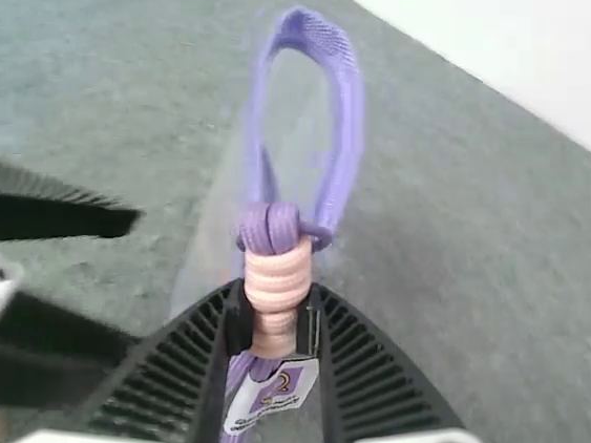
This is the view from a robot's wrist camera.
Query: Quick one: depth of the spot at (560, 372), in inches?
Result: Roughly 13.2 in
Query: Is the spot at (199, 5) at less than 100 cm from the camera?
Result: Yes
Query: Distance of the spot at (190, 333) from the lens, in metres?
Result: Roughly 0.108 m
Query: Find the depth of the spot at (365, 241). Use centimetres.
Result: Roughly 37.2 cm
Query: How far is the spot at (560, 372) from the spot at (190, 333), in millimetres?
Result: Roughly 323 mm
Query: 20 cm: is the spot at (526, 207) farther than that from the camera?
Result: Yes
